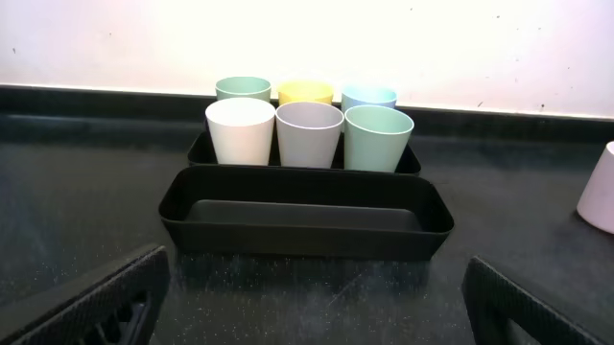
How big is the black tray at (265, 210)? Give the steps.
True size ≈ 25.9 cm
Edges: (159, 206), (451, 218)
Size in pixels = √((451 − 159)² + (218 − 206)²) = 292 px
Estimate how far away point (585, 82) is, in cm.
48.0
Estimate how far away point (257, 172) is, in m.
0.323
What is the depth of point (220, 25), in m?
0.425
